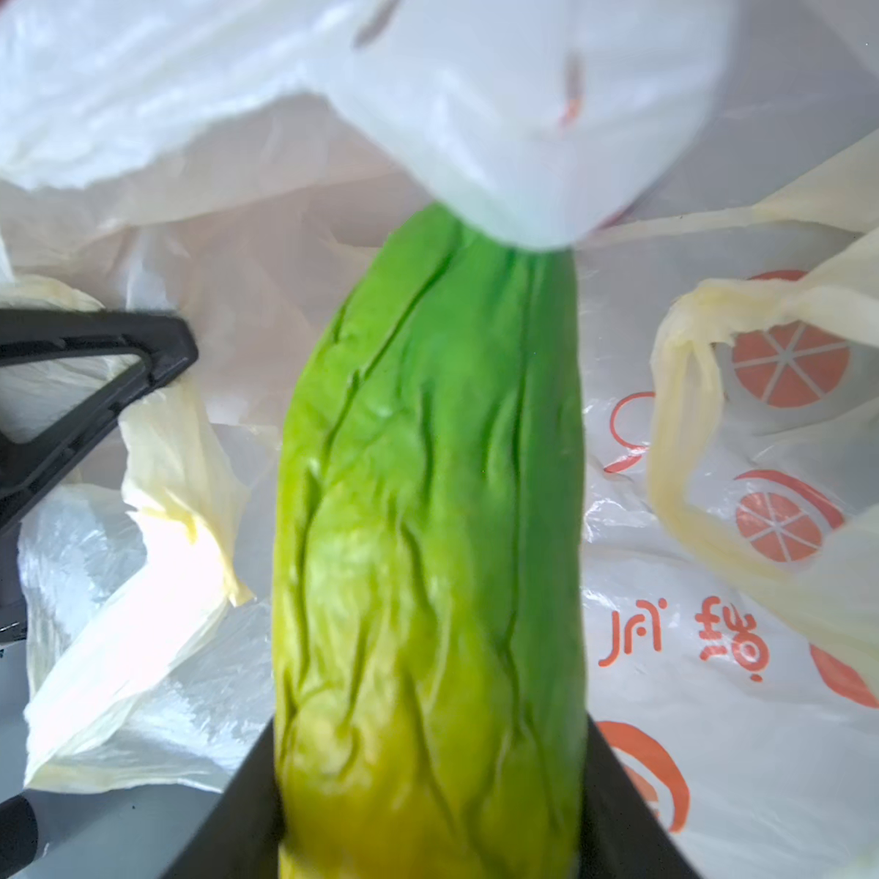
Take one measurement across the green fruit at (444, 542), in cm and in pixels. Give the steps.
Actual span ≈ 4.2 cm
Edge pixels: (275, 545), (579, 541)
Span in the image = √((579 − 275)² + (545 − 541)²) = 304 px
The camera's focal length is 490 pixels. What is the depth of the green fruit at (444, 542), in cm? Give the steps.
Depth = focal length × actual span ÷ span in the image = 490 × 4.2 ÷ 304 = 6.8 cm
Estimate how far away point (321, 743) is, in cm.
6.2
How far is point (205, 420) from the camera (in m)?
0.150
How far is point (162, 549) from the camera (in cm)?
13.3
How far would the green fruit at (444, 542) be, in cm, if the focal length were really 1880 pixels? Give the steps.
Depth = focal length × actual span ÷ span in the image = 1880 × 4.2 ÷ 304 = 26.0 cm
